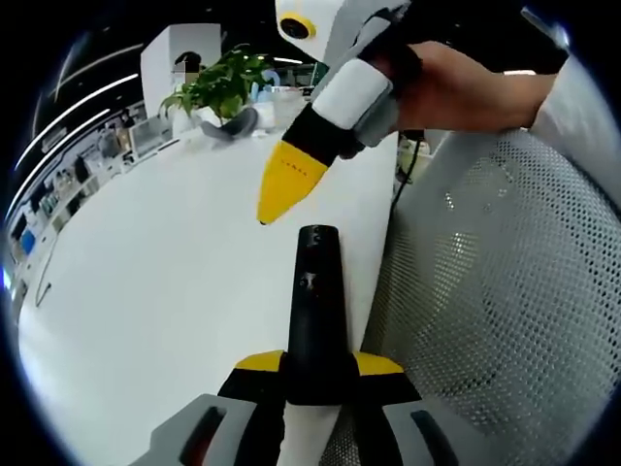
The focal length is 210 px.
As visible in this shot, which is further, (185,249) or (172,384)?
(185,249)

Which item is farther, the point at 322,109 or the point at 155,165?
the point at 155,165

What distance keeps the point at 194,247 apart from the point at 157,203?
192mm

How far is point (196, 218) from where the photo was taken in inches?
9.17

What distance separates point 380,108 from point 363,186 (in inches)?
8.23

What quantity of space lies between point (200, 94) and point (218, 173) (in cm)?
36.1

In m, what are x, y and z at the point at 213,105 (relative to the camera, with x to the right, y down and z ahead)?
(-0.327, -0.439, 0.441)

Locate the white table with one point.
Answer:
[146,281]

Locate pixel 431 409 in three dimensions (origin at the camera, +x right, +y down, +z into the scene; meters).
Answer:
(0.038, 0.055, 0.047)

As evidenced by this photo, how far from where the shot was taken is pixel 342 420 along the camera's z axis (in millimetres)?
93

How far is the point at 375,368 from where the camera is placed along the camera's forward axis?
0.08 metres

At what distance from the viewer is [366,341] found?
13.9 cm

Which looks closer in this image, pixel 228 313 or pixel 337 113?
pixel 337 113

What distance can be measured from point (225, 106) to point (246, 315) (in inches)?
24.64

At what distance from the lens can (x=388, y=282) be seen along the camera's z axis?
0.18 metres

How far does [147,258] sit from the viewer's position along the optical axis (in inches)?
7.25

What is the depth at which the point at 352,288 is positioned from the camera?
16.2 centimetres

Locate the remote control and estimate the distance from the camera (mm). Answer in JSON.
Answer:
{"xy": [315, 309], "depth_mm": 122}

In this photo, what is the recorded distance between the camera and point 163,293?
15.3 centimetres
